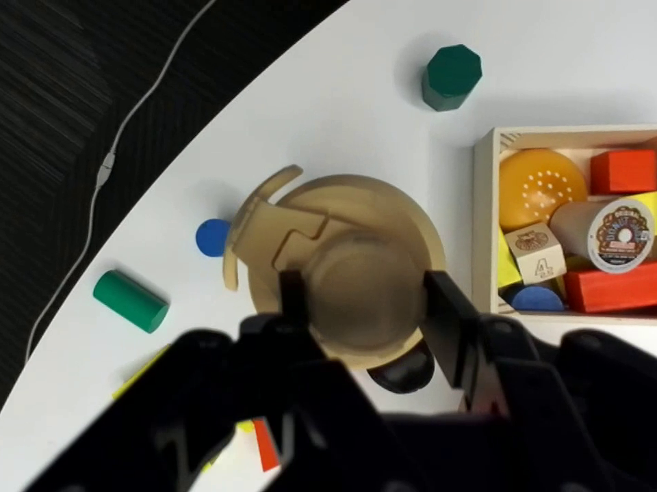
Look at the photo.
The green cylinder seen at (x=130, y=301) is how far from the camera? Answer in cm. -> Approximately 41.1 cm.
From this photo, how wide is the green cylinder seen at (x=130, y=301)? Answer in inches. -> That'd be about 1.2 in.
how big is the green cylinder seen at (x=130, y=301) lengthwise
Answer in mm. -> I'd guess 64 mm.
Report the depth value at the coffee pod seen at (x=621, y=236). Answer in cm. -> Maybe 32.6 cm.
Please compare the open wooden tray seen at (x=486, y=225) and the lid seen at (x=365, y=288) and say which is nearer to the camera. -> The lid is the nearer one.
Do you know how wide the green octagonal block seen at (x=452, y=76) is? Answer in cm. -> My estimate is 3.7 cm.
